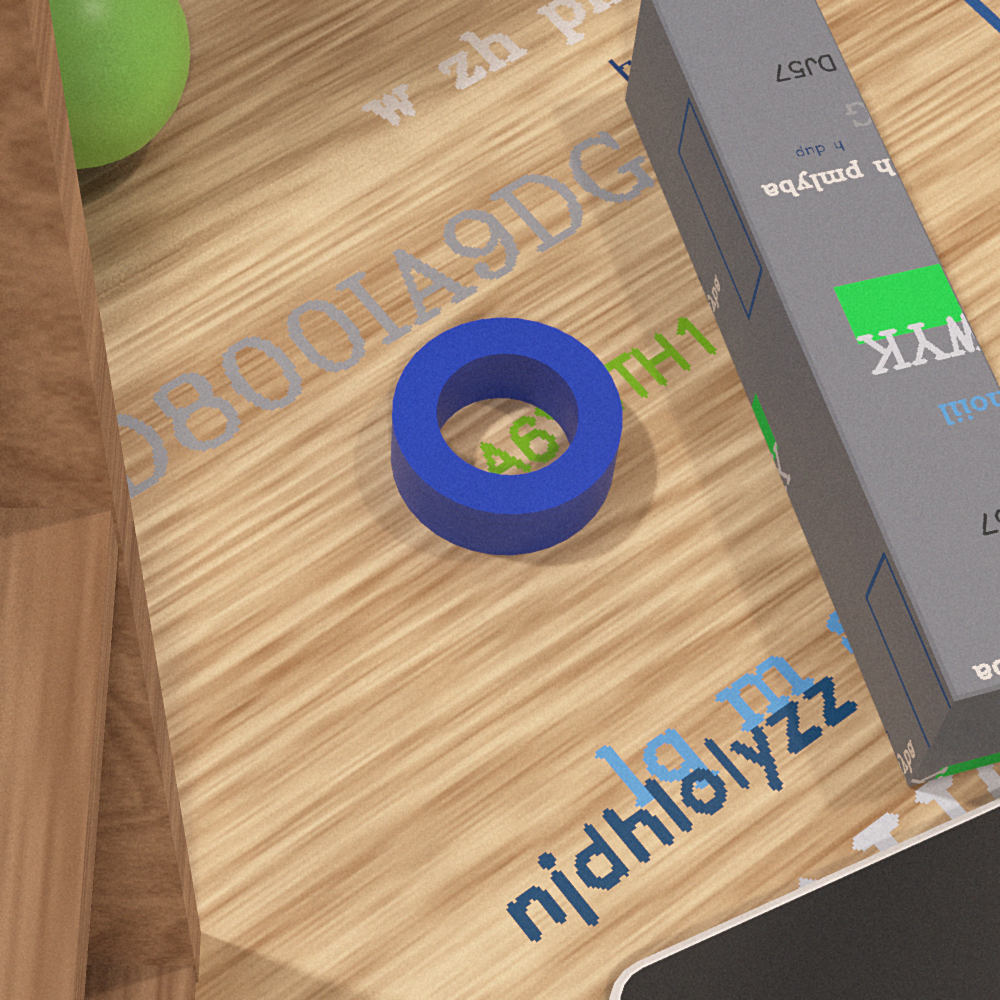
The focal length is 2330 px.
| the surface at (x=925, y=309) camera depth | 50.9 cm. |
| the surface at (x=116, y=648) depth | 33.8 cm. |
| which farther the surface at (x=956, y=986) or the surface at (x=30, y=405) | The surface at (x=956, y=986). |
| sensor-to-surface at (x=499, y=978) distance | 47.6 cm. |
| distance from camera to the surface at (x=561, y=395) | 53.2 cm. |
